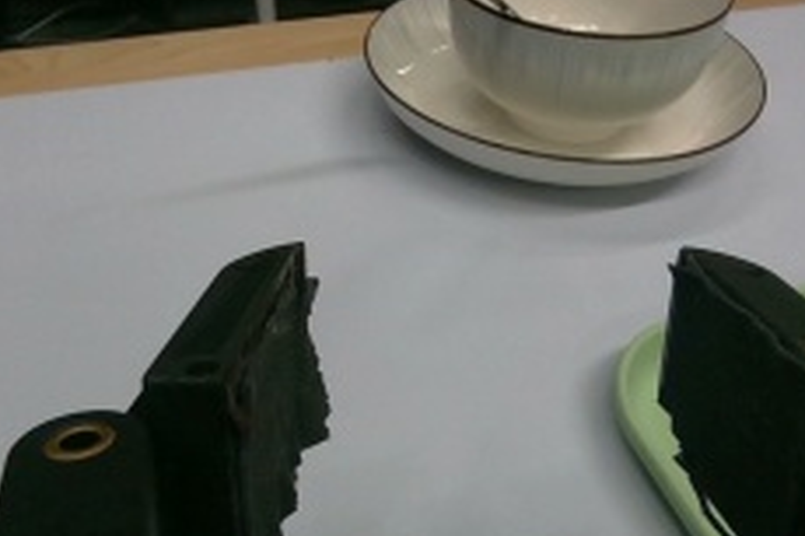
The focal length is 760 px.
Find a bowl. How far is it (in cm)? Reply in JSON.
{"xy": [586, 61], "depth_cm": 27.6}
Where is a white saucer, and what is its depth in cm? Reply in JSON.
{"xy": [701, 117], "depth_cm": 34.1}
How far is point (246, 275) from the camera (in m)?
0.094
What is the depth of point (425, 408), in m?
0.235
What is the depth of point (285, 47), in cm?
45.3
